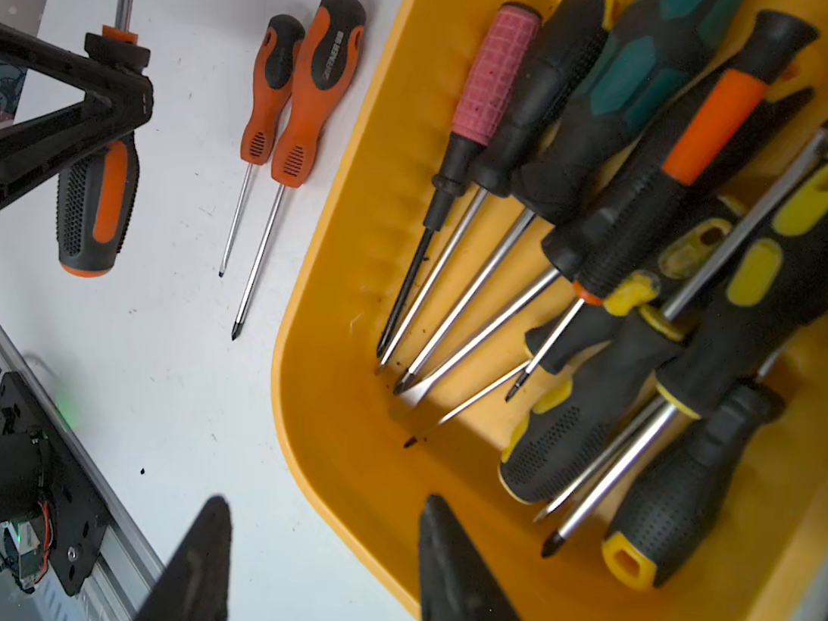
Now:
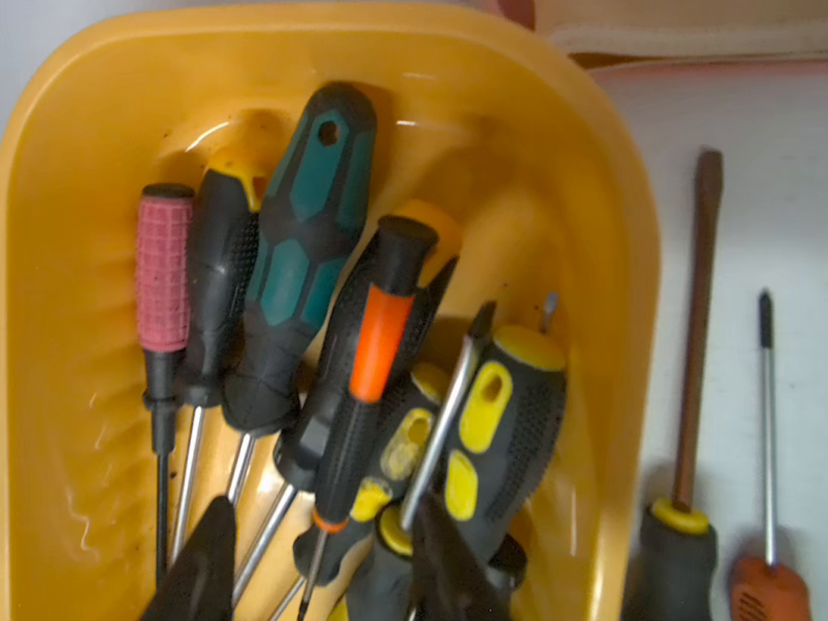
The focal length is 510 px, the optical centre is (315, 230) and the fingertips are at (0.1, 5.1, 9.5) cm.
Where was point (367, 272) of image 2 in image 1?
[722, 72]
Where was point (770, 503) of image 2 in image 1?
out of view
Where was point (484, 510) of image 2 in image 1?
[773, 301]
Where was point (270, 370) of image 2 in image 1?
[573, 160]
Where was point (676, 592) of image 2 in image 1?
out of view
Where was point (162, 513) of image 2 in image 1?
[408, 284]
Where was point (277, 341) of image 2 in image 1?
[592, 132]
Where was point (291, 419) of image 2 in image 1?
[571, 213]
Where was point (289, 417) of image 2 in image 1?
[569, 211]
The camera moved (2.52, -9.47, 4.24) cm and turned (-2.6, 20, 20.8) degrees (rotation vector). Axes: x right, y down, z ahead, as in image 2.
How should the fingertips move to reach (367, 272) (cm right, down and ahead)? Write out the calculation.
Match in image 1: (722, 72)
Lens distortion: small
With the camera's turn undone = (722, 72) rotated by (2.6, -20, -20.8) degrees = (425, -12)
Disparity in y = -12 − 272 = -284 px
Pixels from centre = -12 − 230 = -242 px
Depth = (focal length × move down − pixels from centre × move ahead) / disparity = (510 × (-9.47) − (-242) × 4.24) / (-284) = (-4829.7 − (-1026.08)) / (-284) = -3803.62 / (-284) = 13.4 cm
Right of the camera = (x − centre x) × depth / focal length = (367 − 315) × 13.4 / 510 = 1.4 cm
Down from the camera = (y − centre y) × depth / focal length = (272 − 230) × 13.4 / 510 = 1.1 cm
Offset = (right, down, depth) − fingertips = (1.4, 1.1, 13.4) − (0.1, 5.1, 9.5) = (1.3, -4.0, 3.9) cm
Between the fingers? no
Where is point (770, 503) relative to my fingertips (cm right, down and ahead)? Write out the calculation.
Match in image 1: out of view, so can't triangulate
Estimated depth ≈ 14.8 cm
Right of the camera ≈ 13.2 cm
Down from the camera ≈ 7.4 cm
Offset = (right, down, depth) − fingertips = (13.2, 7.4, 14.8) − (0.1, 5.1, 9.5) = (13.1, 2.3, 5.3) cm
Between the fingers? no
